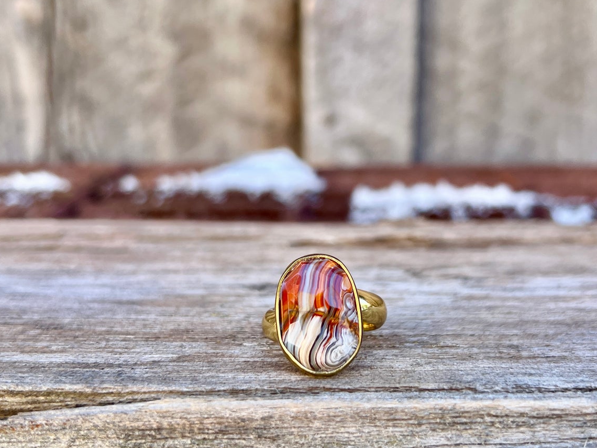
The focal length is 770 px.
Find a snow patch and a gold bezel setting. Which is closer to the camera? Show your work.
Snow patch: pixel (438, 201), depth ≈ 22.2 cm
Gold bezel setting: pixel (357, 306), depth ≈ 13.7 cm
Compare the depths: 13.7 < 22.2
Answer: gold bezel setting
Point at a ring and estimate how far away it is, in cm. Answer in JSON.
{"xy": [321, 315], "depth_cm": 13.2}
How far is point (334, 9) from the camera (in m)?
0.258
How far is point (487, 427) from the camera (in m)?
0.116
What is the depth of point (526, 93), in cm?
27.8
